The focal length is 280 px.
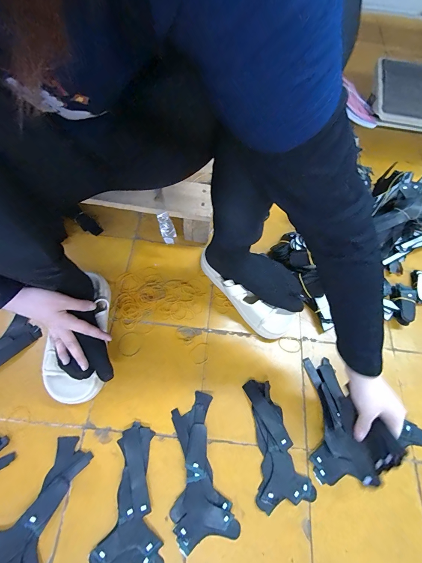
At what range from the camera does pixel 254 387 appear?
531 mm

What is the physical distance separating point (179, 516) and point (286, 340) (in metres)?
0.355

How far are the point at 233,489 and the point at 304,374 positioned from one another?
240 mm

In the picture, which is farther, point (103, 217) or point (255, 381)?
point (103, 217)

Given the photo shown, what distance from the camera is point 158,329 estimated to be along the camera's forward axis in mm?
573

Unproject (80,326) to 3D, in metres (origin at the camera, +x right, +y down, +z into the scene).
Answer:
(-0.213, 0.074, 0.451)

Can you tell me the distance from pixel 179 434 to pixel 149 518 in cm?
12.2

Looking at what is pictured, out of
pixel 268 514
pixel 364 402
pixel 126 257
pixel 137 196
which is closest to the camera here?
pixel 364 402

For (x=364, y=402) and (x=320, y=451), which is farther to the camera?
(x=320, y=451)

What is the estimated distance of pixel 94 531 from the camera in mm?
427

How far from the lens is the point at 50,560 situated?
410 mm

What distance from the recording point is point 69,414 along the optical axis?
19.50 inches

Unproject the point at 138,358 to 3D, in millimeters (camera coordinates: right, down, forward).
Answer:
(-143, 152, 542)

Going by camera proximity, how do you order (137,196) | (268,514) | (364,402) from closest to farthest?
(364,402) < (268,514) < (137,196)

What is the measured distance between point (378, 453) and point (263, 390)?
0.197 m

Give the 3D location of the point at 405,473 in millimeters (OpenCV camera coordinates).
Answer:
(340, 336, 483)

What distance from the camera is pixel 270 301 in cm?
55.7

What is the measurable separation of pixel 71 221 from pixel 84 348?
0.325m

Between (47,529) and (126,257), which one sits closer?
(47,529)

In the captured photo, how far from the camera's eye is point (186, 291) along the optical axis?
0.609 m

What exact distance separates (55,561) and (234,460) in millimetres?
300

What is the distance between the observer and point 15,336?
1.754 ft

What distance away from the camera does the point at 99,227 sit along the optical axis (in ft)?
2.136
